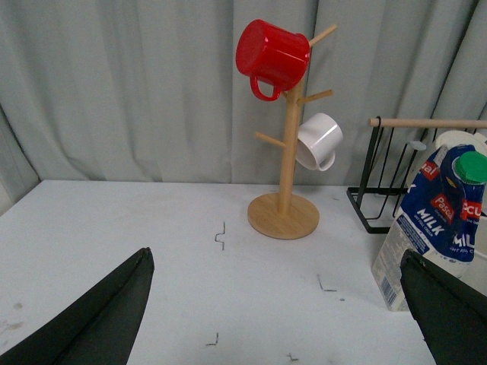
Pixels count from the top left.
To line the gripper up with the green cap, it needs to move two hundred six millimetres to the right.
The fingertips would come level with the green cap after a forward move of one hundred seventy-eight millimetres.
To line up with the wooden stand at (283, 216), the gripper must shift right.
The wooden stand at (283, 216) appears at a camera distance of five hundred twenty-five millimetres.
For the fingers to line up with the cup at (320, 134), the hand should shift one hundred ten millimetres to the right.
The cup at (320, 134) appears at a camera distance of four hundred sixty-seven millimetres.
